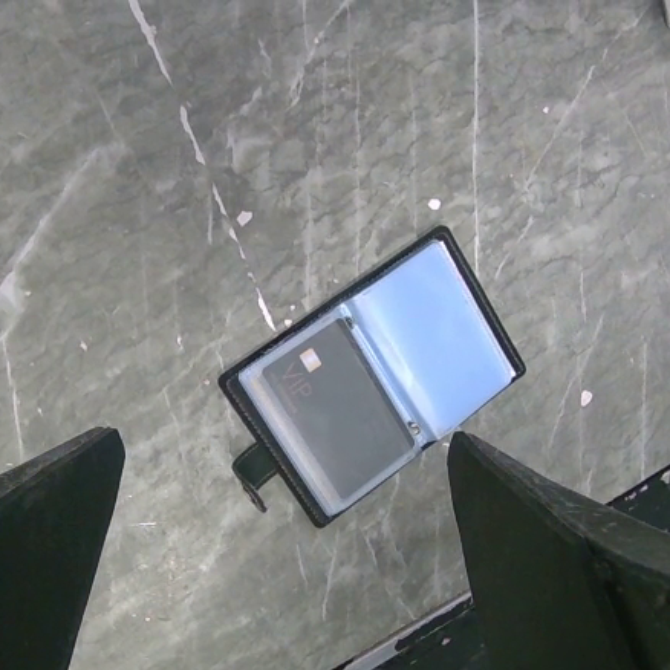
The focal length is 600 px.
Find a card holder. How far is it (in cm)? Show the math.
Location: (375, 375)
Edges: (236, 474), (486, 301)
Size in the image = sqrt((486 - 236)^2 + (474 - 301)^2) = 304 px
Actual size: about 17.5 cm
Depth = focal length * actual size / size in the image = 600 * 17.5 / 304 = 34.5 cm
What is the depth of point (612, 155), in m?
0.381
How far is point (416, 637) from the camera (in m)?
0.359
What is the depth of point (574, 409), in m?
0.383
